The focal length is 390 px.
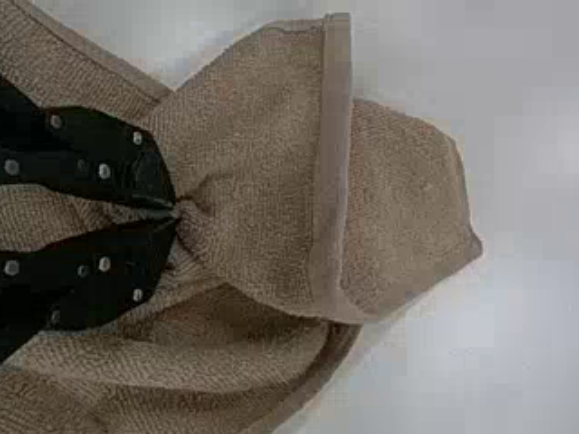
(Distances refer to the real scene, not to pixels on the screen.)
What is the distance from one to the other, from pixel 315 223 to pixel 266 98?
7.5 centimetres

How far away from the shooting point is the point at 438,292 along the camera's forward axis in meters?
0.25

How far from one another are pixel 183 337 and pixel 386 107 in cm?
18.2

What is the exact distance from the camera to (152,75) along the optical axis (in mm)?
231

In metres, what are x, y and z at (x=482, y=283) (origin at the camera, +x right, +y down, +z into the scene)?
(0.132, 0.045, 0.263)

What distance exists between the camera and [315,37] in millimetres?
234

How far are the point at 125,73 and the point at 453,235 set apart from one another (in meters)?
0.22

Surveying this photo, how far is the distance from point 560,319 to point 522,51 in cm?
22.6

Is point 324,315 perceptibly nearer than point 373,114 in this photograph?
Yes

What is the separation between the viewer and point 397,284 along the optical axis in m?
0.23

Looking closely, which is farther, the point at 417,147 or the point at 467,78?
the point at 467,78

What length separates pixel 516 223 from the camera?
0.935ft

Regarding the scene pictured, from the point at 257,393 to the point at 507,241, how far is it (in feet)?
0.67

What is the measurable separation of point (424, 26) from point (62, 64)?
25.2 cm

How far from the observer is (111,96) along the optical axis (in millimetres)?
206

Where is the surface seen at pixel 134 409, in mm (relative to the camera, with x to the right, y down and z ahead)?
(-72, 90, 184)

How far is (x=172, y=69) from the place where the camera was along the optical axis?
0.767 feet

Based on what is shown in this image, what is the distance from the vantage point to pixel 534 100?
0.32 m

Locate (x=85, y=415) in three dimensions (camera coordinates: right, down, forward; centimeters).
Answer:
(-9.3, 9.0, 18.1)

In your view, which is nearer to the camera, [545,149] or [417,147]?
[417,147]

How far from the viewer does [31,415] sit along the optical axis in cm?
17.3

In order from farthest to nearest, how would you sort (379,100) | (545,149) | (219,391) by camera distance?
(545,149) > (379,100) > (219,391)

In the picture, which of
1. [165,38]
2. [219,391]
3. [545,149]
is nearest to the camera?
[219,391]
